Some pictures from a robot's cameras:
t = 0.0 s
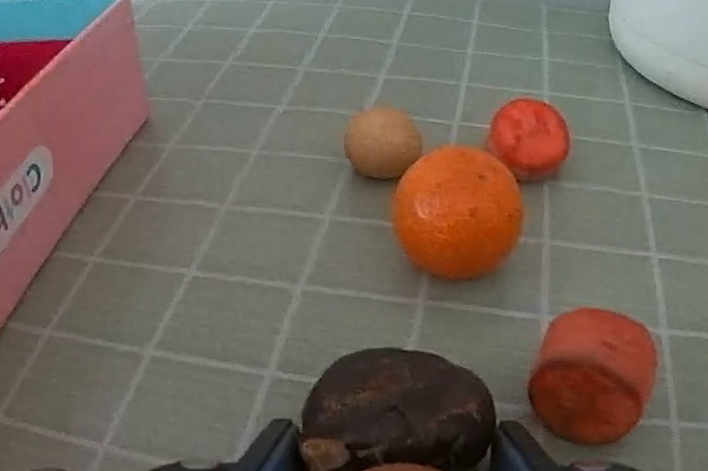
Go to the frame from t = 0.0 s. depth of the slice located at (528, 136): 238 millimeters
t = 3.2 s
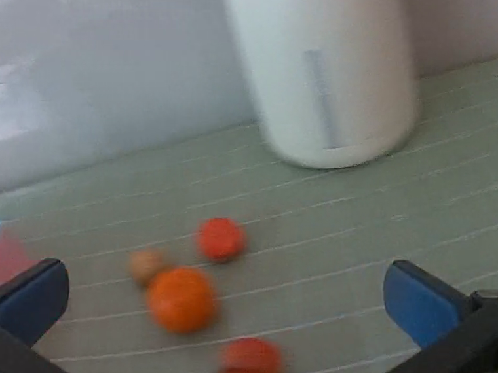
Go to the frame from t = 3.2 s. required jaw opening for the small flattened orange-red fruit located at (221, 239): 33 millimeters
